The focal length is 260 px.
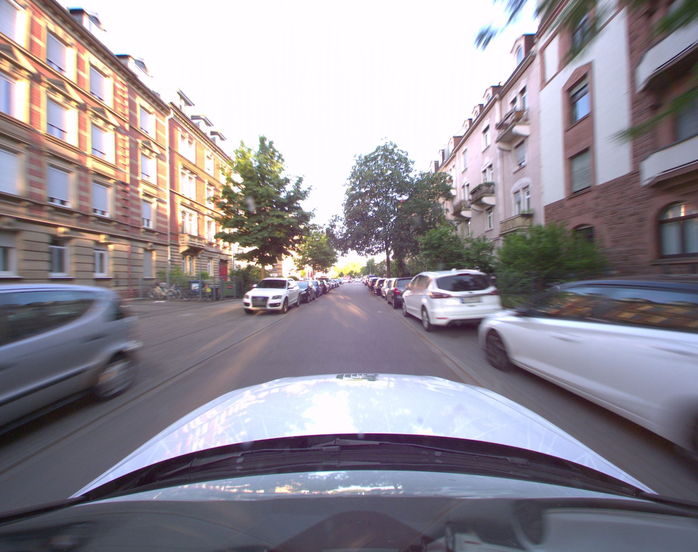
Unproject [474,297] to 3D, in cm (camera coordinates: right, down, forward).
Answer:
(295, 55, 642)

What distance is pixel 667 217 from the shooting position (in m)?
9.91

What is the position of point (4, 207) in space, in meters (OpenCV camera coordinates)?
(-15.27, -2.88, 11.42)

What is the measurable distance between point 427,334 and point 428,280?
1.54 meters

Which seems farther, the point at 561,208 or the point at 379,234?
the point at 379,234

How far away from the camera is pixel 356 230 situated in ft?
83.8

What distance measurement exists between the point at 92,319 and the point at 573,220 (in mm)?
18629

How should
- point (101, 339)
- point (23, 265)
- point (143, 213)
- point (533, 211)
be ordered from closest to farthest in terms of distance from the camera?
point (101, 339), point (23, 265), point (533, 211), point (143, 213)

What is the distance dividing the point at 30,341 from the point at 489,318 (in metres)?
5.87

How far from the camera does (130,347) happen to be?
3837 millimetres

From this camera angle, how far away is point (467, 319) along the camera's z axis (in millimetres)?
5897

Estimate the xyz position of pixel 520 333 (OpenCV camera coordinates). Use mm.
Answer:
(2294, 797, 3584)

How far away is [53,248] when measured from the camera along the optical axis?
535 inches

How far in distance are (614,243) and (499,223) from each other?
9360mm

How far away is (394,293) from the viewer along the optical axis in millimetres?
12668

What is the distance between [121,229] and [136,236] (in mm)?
1286

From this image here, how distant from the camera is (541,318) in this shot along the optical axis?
3.32 m

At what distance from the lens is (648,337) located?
216cm

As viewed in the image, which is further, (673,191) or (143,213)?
(143,213)

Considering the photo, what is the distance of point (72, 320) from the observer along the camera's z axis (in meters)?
3.42

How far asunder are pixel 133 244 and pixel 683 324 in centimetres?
2407

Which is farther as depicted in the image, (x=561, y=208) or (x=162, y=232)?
(x=162, y=232)

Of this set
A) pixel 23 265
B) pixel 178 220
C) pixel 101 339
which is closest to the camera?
pixel 101 339
